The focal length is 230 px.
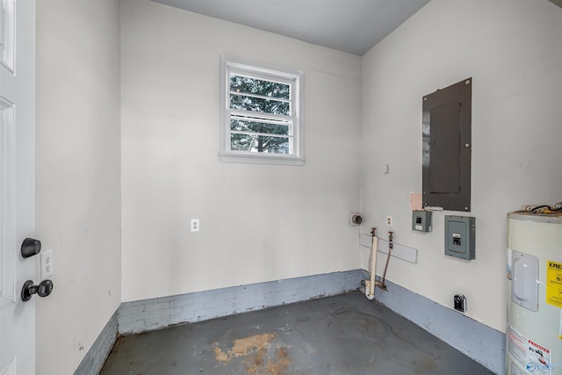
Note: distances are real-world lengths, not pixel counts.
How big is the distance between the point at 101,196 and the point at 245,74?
175 cm

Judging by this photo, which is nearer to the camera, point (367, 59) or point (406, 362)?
point (406, 362)

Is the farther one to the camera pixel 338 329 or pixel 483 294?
pixel 338 329

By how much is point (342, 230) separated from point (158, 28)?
9.21 feet

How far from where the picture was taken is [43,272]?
3.49 feet

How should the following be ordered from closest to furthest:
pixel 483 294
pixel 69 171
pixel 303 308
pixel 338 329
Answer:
pixel 69 171 < pixel 483 294 < pixel 338 329 < pixel 303 308

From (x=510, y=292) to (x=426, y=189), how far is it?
97 cm

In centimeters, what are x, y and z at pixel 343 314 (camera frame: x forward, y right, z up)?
(235, 64, -129)

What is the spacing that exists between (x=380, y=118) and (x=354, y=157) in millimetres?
536

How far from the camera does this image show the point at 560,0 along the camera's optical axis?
110cm

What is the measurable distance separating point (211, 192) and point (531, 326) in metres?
2.34

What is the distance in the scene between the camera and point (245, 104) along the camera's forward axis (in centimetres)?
246

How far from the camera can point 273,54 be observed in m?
2.52

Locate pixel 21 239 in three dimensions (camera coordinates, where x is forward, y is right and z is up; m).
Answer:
(0.79, -0.89, -0.18)

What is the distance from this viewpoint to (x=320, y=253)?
2.71 meters

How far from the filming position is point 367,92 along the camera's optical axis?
2.82 metres

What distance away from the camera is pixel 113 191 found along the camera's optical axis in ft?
6.14

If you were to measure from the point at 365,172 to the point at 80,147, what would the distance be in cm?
267

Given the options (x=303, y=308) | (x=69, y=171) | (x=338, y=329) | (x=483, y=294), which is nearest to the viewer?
(x=69, y=171)

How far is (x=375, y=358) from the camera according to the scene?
5.73 feet

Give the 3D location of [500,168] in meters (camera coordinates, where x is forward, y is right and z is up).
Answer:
(1.62, 1.53, 0.14)

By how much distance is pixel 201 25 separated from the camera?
88.7 inches

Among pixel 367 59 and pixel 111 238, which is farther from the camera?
pixel 367 59
